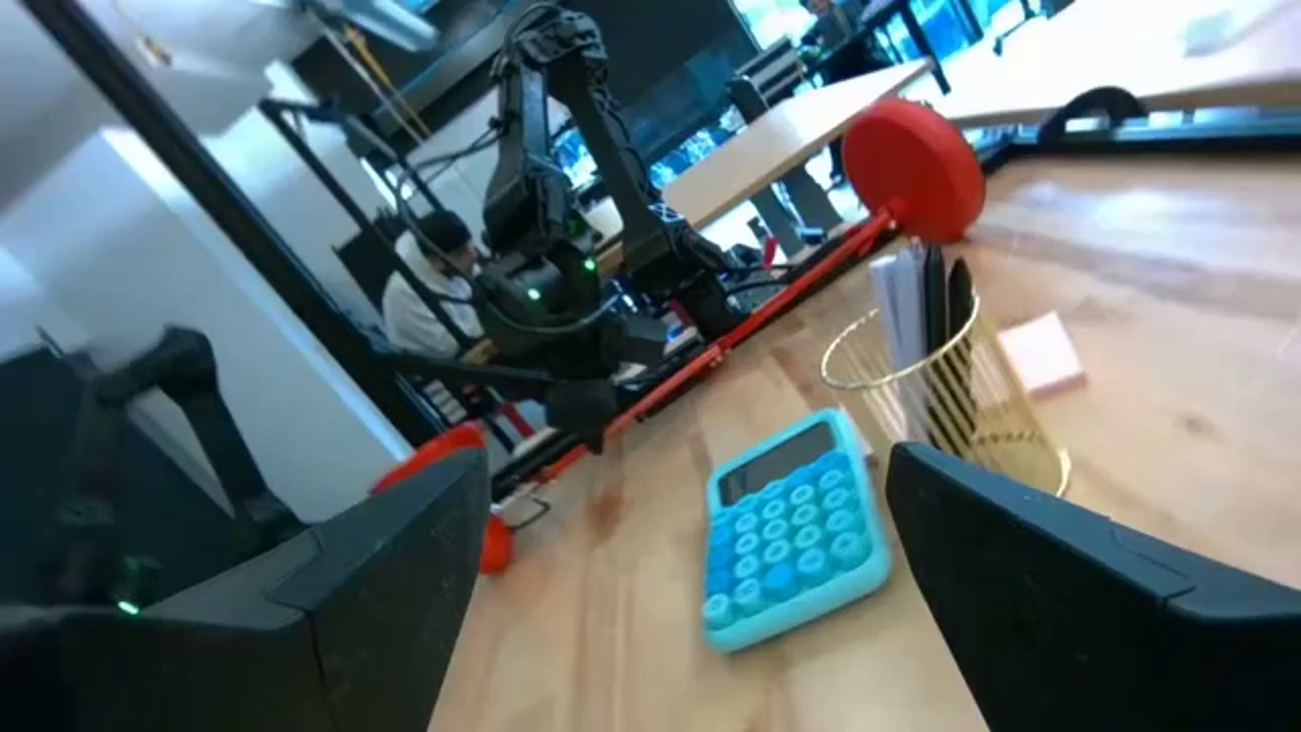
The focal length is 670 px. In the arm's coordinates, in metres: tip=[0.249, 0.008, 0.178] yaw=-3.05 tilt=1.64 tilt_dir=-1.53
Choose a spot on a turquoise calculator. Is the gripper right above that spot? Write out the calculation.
Turquoise calculator: pixel (797, 529)
Spot straight below the gripper: below the picture
Error right in the picture ≈ -0.025 m
Error up in the picture ≈ 0.235 m
Picture right, in the arm's axes = (cos(yaw), sin(yaw)) = (cos(-3.05), sin(-3.05)) = (-0.996, -0.091)
Picture up, in the arm's axes = (-sin(yaw), cos(yaw)) = (0.091, -0.996)
Move = error right × picture right + error up × picture up = -0.025 × (-0.996, -0.091) + 0.235 × (0.091, -0.996) = (0.046, -0.232) m
Target = tip + move = (0.249, 0.008) + (0.046, -0.232) = (0.295, -0.224) m
Length of the move = √(0.046² + (-0.232)²) = 0.237 m
Lined up (within 0.02 m)? 0.237 ≥ 0.02, so no
